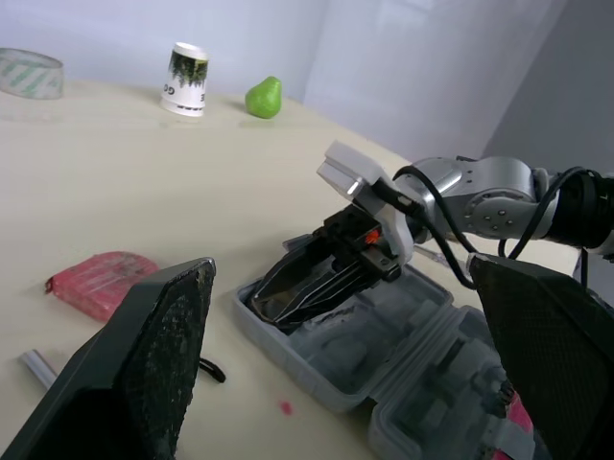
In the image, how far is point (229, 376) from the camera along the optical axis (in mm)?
233

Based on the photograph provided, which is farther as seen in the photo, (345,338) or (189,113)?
(189,113)

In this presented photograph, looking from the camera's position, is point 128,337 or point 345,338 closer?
point 128,337

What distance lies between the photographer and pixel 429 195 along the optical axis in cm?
28.2

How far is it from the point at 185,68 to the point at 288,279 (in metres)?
0.50

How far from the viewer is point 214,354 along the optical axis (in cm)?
24.3

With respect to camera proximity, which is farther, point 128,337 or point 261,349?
point 261,349

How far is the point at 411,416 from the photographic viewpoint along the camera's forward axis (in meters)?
0.23

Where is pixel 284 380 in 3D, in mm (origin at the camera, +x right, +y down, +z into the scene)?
(-18, 97, 242)

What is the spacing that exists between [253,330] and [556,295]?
0.712 ft

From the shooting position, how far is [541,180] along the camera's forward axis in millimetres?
281

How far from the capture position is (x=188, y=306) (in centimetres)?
8.3

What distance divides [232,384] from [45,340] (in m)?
0.11

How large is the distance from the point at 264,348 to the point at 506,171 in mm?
219

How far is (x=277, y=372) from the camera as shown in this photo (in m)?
0.25

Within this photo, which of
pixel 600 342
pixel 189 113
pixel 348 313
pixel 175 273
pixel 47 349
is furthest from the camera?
pixel 189 113

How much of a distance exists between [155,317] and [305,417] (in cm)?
18.6

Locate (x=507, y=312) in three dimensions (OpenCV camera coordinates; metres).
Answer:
(0.045, 0.019, 0.086)

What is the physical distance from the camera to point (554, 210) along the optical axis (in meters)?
0.28

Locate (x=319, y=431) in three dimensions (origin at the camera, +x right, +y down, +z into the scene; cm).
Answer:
(0.5, 11.7, 21.8)

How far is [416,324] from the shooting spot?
31.5 cm

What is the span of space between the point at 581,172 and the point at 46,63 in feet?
2.25

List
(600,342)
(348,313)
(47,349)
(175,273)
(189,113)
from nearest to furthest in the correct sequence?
1. (600,342)
2. (175,273)
3. (47,349)
4. (348,313)
5. (189,113)
